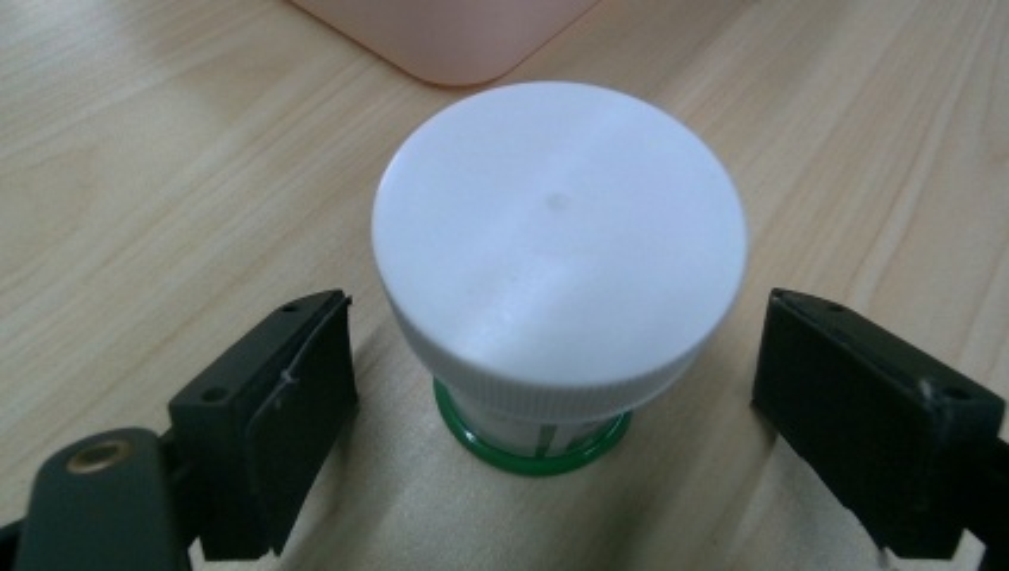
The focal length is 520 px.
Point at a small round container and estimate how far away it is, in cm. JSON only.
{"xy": [558, 224], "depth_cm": 5.7}
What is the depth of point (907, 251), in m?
0.119
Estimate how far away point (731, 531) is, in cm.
9.0
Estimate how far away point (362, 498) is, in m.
0.092
